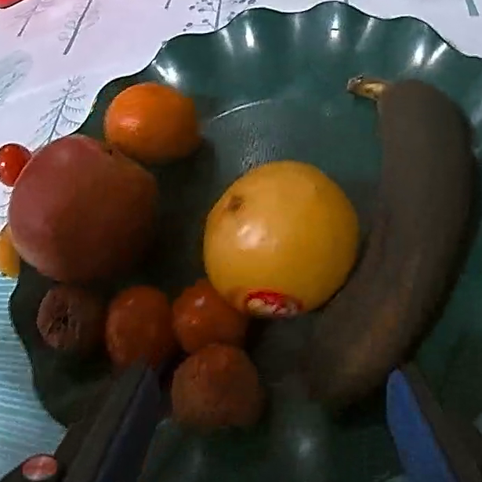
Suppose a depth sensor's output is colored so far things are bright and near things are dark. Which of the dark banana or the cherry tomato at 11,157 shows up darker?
the dark banana
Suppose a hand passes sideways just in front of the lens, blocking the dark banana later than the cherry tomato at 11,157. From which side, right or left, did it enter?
left
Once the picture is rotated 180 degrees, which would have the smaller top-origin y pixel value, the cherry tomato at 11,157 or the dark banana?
the dark banana
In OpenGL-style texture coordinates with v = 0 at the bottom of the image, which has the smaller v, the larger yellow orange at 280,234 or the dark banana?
the dark banana
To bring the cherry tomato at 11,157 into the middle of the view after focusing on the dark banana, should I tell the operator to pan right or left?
left
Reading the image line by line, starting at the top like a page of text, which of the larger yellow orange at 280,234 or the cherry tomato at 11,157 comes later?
the larger yellow orange
